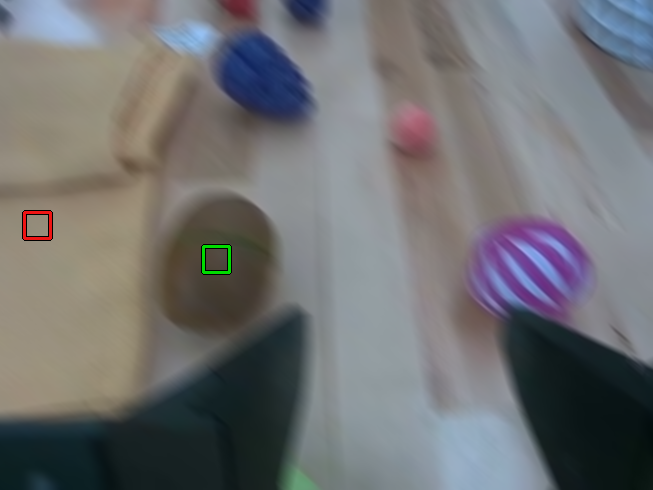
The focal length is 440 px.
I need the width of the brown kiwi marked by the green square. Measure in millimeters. 49 mm.
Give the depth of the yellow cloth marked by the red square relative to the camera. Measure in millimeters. 236 mm.
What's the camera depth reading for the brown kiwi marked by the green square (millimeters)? 187 mm.
